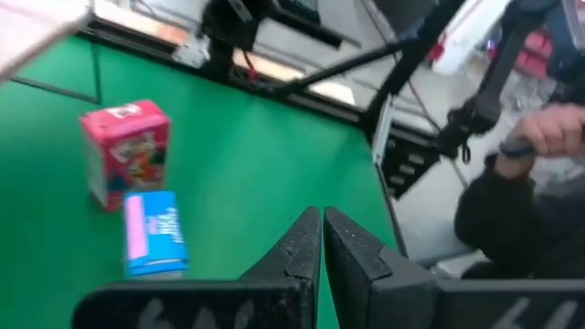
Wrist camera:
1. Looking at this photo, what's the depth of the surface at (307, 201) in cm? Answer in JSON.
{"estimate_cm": 49.0}
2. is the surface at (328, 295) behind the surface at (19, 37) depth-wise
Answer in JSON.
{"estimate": true}
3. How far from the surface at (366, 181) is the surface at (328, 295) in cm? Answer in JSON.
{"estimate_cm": 26.4}
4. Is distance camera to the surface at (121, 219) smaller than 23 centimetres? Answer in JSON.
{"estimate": false}
